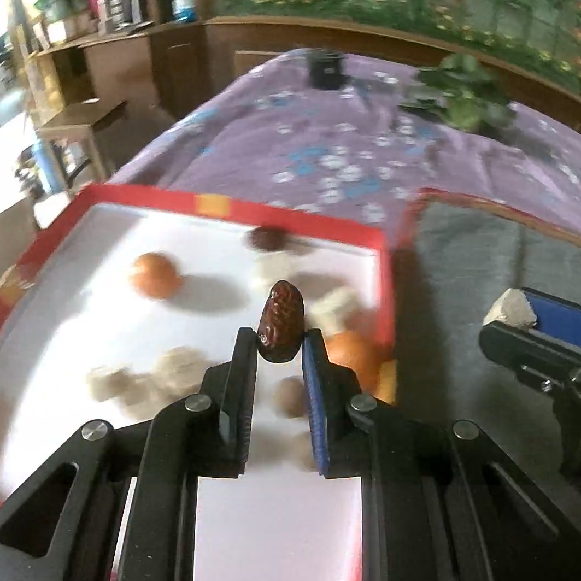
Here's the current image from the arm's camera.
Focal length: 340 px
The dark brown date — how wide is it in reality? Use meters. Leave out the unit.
0.017
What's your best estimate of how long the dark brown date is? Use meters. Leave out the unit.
0.031
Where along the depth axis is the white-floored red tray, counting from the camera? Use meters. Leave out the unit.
0.181
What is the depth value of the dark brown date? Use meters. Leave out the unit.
0.119
